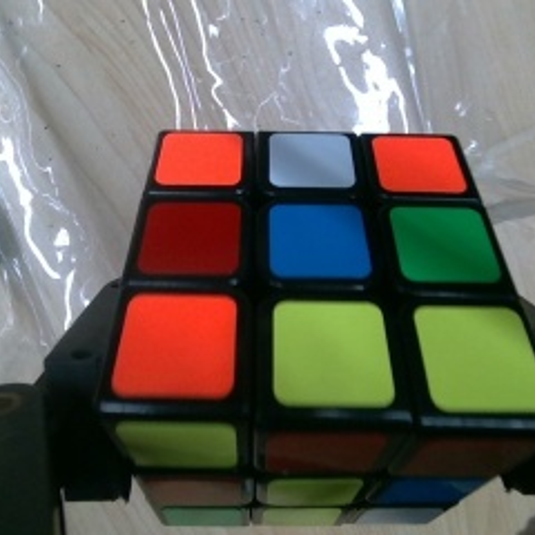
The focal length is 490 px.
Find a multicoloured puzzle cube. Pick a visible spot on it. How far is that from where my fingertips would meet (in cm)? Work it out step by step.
Where the fingertips would meet: at (296, 296), depth ≈ 11.2 cm
Multicoloured puzzle cube: at (326, 393), depth ≈ 6.0 cm
Forward = object depth - fingertip depth = 6.0 - 11.2 = -5.2 cm
Right of the fingertips ≈ 0.0 cm
Down from the fingertips ≈ 0.9 cm
Straight-line distance = sqrt(forward^2 + right^2 + down^2) = sqrt((-5.2)^2 + 0.0^2 + 0.9^2) = 5.3 cm
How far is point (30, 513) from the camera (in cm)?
4.8
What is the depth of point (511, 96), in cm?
22.8
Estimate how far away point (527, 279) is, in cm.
24.6
